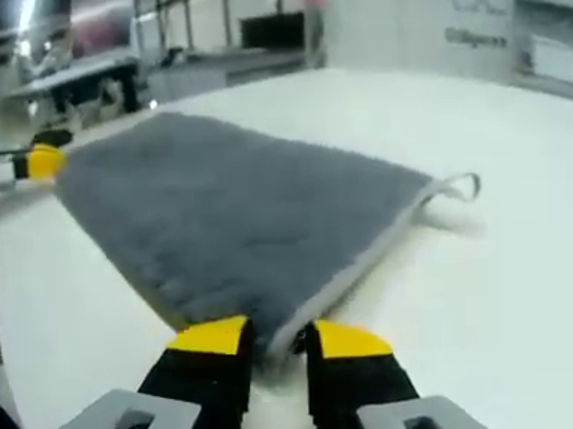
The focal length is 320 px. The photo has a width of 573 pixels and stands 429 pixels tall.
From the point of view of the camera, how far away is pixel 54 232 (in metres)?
0.221

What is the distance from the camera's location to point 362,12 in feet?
7.275

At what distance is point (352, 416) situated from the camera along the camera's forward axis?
0.061 metres

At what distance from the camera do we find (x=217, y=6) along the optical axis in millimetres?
3759

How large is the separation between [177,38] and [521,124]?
5374 mm

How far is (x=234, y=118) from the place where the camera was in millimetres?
492

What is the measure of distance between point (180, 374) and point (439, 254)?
0.162 meters

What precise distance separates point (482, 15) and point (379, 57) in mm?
1002

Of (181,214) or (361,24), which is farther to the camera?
(361,24)

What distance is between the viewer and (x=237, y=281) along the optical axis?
0.145 meters

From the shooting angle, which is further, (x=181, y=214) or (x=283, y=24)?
(x=283, y=24)

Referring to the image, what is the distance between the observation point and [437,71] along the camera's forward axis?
7.453ft

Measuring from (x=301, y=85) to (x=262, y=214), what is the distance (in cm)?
65.2

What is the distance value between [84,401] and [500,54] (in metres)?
2.847

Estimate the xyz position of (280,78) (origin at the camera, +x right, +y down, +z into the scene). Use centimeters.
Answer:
(-1.5, -41.4, 90.5)

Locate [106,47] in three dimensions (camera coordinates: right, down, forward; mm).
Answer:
(-425, -386, 583)

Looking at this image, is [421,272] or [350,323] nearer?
[350,323]

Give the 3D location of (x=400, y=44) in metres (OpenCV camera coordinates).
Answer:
(0.961, -1.370, 2.214)

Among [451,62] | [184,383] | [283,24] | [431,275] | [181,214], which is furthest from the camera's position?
[283,24]

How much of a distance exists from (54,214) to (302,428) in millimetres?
283

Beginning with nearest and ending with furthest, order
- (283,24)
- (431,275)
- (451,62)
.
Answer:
(431,275)
(451,62)
(283,24)

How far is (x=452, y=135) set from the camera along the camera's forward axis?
0.373 meters

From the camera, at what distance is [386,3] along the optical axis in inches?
82.02
